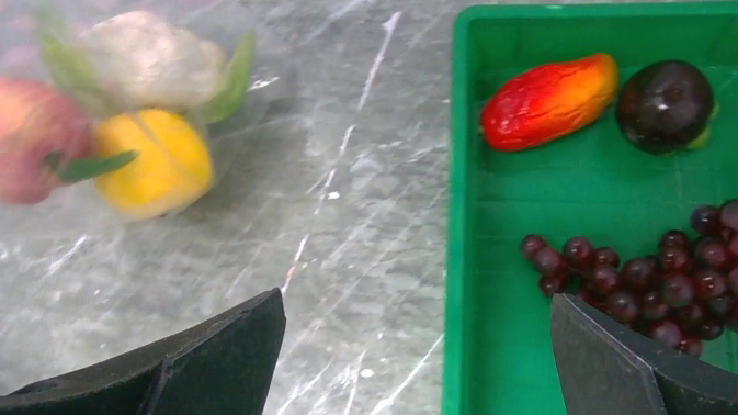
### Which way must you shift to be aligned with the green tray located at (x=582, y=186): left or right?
Looks like right.

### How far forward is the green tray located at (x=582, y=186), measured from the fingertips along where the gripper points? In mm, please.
It's 189 millimeters.

